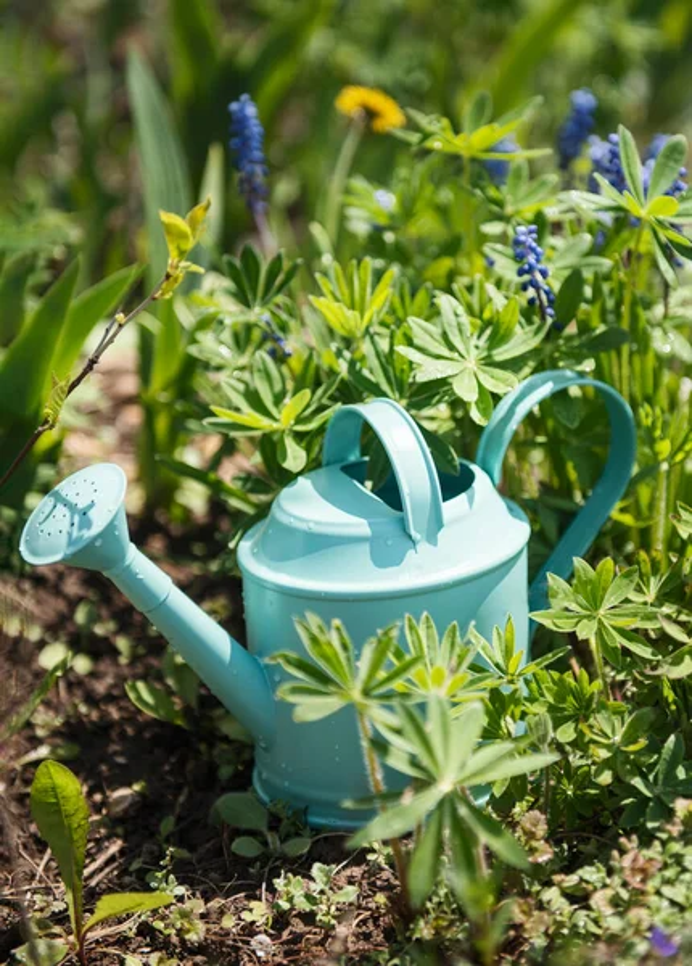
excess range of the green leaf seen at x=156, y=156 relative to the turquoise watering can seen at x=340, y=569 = 0.349m
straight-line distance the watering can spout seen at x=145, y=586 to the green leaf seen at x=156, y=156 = 0.437m
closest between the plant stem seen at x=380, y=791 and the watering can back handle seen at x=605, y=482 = The plant stem
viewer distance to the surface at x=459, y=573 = 0.786m
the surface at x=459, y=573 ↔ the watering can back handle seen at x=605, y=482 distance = 0.130m
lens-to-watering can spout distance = 0.791m
